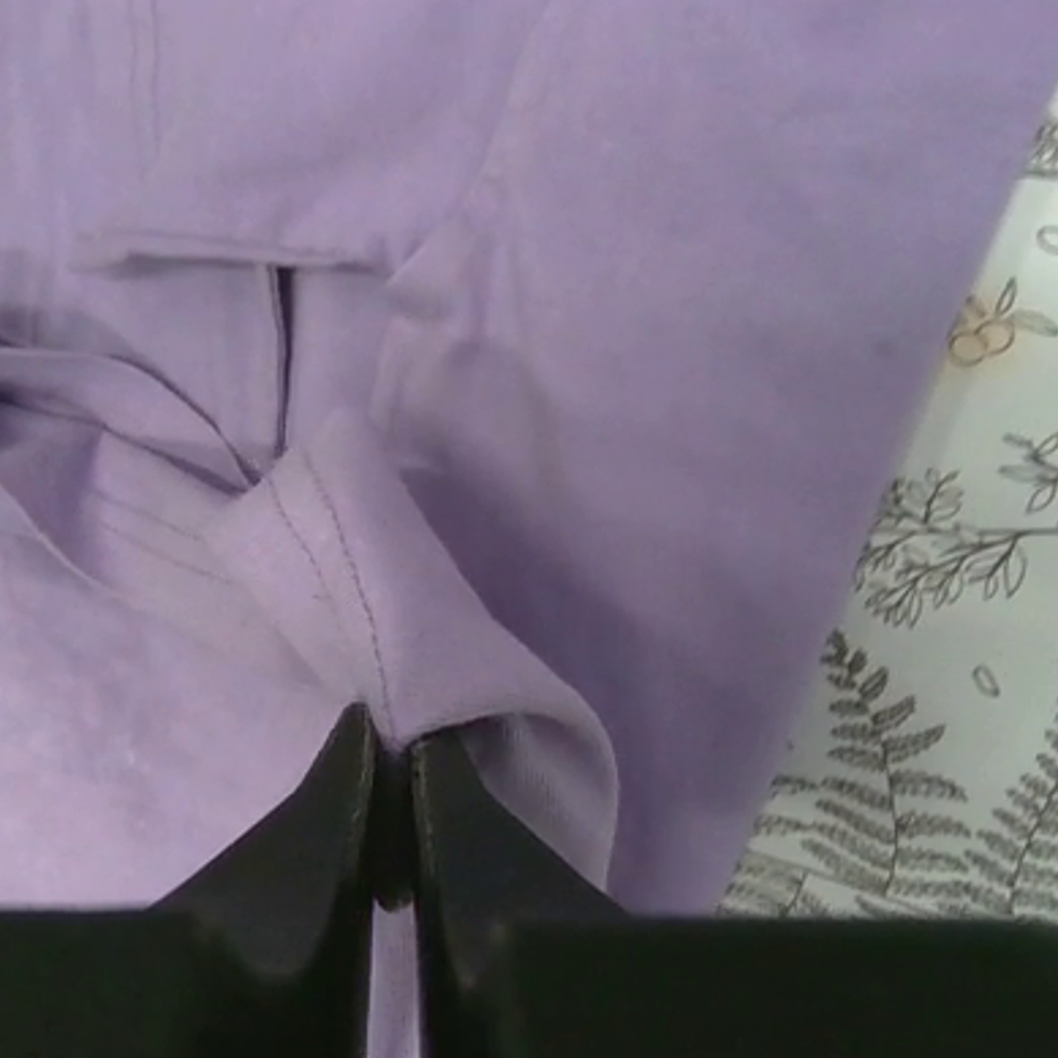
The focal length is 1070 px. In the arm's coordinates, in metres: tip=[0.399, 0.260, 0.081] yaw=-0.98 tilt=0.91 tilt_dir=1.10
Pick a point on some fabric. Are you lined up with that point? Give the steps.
Fabric: at (602, 237)
Going straight down, the gripper lands at: (559, 664)
Error right in the image: about 0.008 m
Error up in the image: about 0.074 m
Image right, in the arm's axes = (cos(yaw), sin(yaw)) = (cos(-0.98), sin(-0.98)) = (0.557, -0.830)
Image up, in the arm's axes = (-sin(yaw), cos(yaw)) = (0.830, 0.557)
Move = error right * image right + error up * image up = 0.008 * (0.557, -0.830) + 0.074 * (0.830, 0.557) = (0.066, 0.035) m
New position = tip + move = (0.399, 0.260) + (0.066, 0.035) = (0.465, 0.295) m
Distance to move = sqrt(0.066^2 + 0.035^2) = 0.075 m
Lined up (within 0.02 m)? 0.075 >= 0.02, so no
